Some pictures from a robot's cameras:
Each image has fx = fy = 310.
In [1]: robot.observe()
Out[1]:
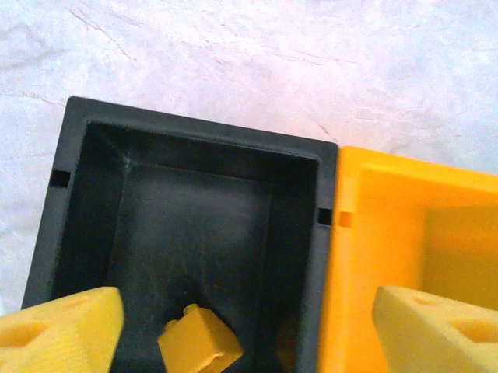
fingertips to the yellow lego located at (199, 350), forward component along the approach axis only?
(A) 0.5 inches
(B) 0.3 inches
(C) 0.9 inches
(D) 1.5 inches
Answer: (D) 1.5 inches
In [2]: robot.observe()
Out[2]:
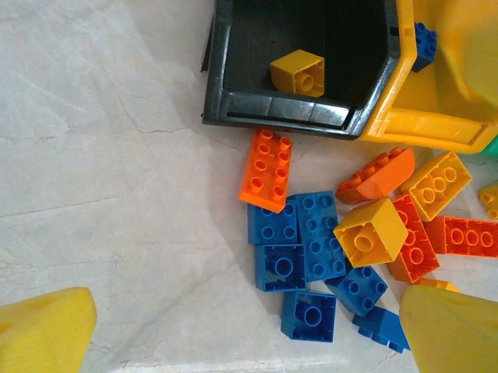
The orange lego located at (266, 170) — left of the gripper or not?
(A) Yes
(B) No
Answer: (B) No
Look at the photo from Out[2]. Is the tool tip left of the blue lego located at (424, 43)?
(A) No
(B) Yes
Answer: (B) Yes
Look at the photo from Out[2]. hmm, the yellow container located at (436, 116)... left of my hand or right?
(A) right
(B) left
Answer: (A) right
